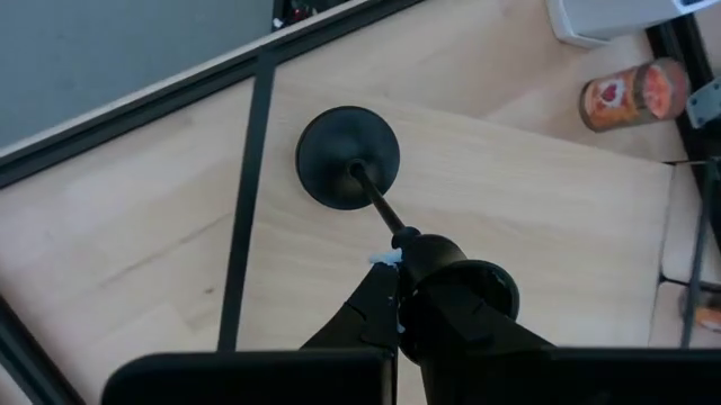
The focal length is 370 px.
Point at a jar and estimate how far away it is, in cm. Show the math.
Location: (631, 92)
Opposite edges: (628, 68), (639, 123)
Span in the image = √((639 - 628)² + (123 - 68)²) = 56 px
Real span ≈ 7.0 cm
Depth = focal length × real span / span in the image = 370 × 7.0 / 56 = 46.2 cm
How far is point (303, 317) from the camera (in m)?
0.258
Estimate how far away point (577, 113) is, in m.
0.501
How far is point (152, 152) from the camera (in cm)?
35.6
